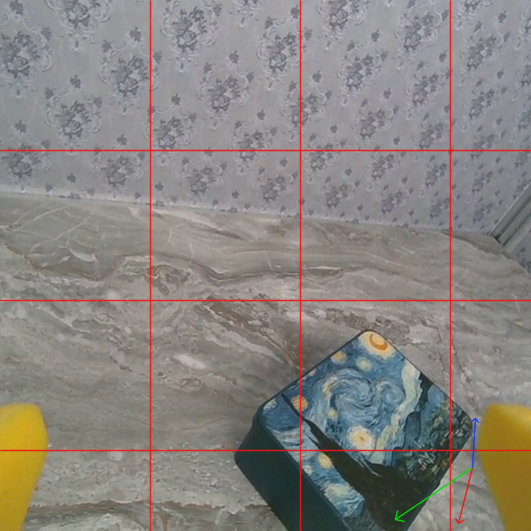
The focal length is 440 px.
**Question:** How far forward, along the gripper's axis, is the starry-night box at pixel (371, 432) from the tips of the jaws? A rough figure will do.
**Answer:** roughly 7 in

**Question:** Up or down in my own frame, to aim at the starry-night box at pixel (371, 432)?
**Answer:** down

